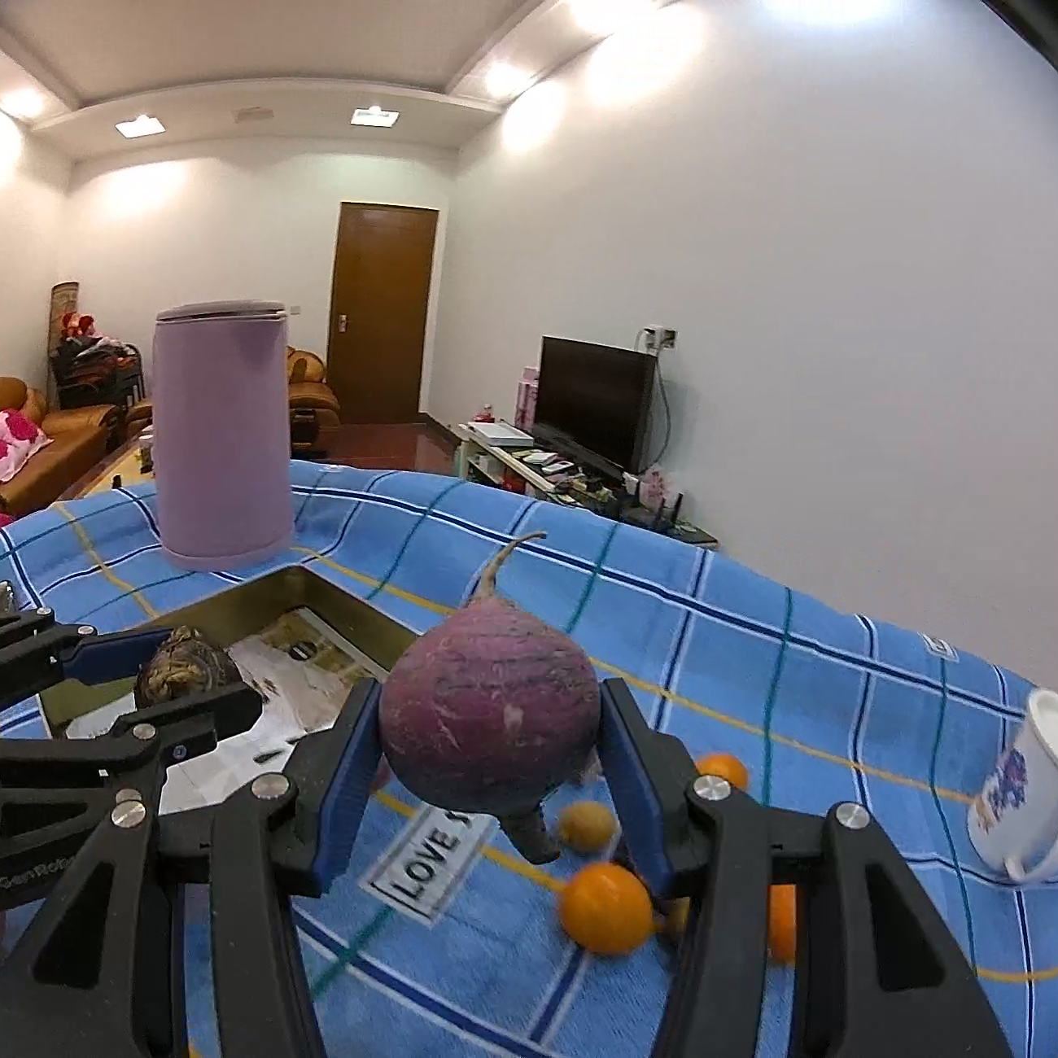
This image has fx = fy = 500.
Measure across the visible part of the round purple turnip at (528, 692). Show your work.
Real size: about 4.2 cm
Edges: (425, 633), (596, 731)
Apparent size = sqrt((596 - 425)^2 + (731 - 633)^2) = 197 px
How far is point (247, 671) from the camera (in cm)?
28.3
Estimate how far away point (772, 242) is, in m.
1.129
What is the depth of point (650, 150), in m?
1.482
